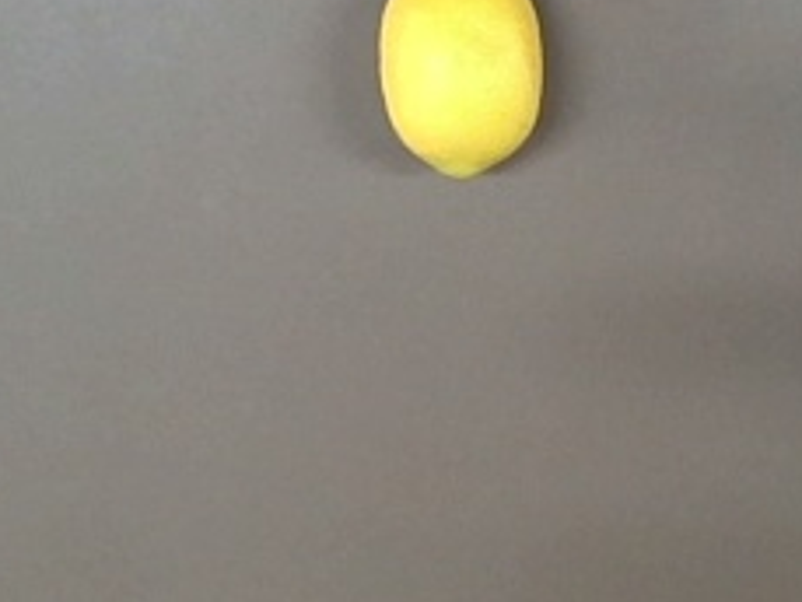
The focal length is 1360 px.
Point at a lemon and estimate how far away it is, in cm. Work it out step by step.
Position in the image: (464, 43)
Edges: (379, 56), (541, 56)
Size in pixels = 541 - 379 = 162 px
True size ~ 6.1 cm
Depth = focal length * true size / size in pixels = 1360 * 6.1 / 162 = 51.2 cm
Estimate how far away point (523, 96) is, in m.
0.52
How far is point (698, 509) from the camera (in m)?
0.59
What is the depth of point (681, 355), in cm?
57.7
